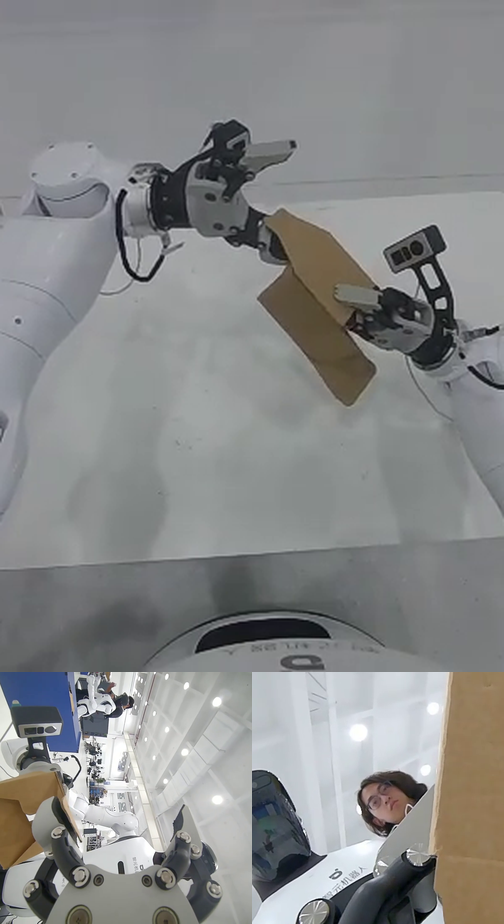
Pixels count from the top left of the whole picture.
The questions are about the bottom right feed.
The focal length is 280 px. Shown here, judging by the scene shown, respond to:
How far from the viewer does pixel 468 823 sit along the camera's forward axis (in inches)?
2.36

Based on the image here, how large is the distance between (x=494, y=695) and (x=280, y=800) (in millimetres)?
623

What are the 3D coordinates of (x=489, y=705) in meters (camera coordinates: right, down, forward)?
(0.027, -0.023, 0.065)

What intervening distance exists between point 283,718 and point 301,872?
3161mm

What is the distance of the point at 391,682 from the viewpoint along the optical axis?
3.888m

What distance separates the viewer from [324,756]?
155.85 inches

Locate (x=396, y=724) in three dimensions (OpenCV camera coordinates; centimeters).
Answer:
(20.4, -108.3, 426.1)

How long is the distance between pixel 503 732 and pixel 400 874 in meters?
0.049

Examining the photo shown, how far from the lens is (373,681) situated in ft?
12.330

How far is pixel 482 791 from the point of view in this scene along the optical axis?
6.1 centimetres

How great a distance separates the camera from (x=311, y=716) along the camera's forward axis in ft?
11.793

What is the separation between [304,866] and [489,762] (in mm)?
607

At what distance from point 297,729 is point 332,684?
0.672m

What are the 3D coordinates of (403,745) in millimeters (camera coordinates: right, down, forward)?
(338, -805, 4534)

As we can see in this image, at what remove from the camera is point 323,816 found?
436.6cm

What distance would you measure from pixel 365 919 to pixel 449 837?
1.19 inches

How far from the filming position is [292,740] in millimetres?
3632

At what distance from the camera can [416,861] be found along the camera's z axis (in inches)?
3.33
